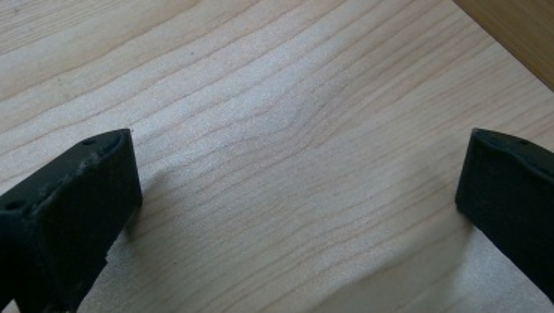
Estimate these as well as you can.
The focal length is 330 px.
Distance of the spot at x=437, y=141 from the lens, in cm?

Measured from the camera, the spot at x=437, y=141 is 10.1 cm away.

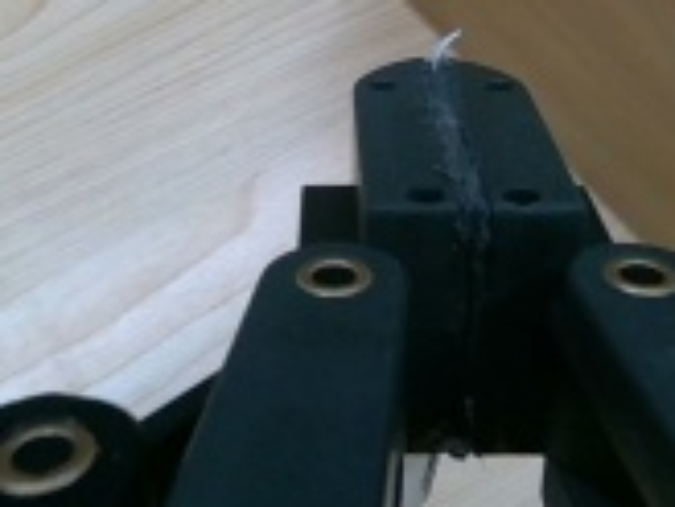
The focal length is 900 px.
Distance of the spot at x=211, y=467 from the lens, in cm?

Measured from the camera, the spot at x=211, y=467 is 5.7 cm away.

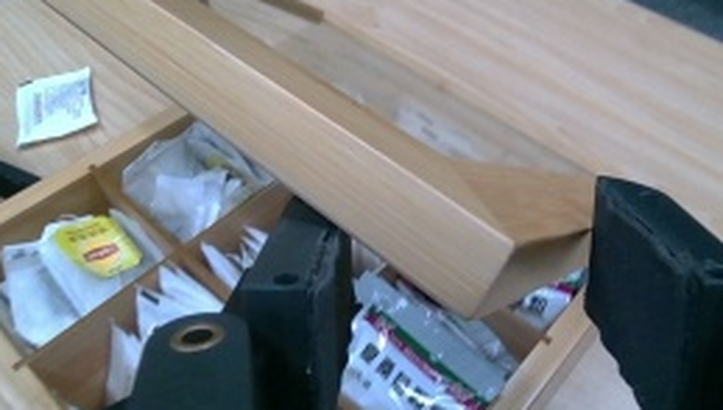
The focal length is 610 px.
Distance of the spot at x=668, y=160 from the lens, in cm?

Measured from the camera, the spot at x=668, y=160 is 38.8 cm away.

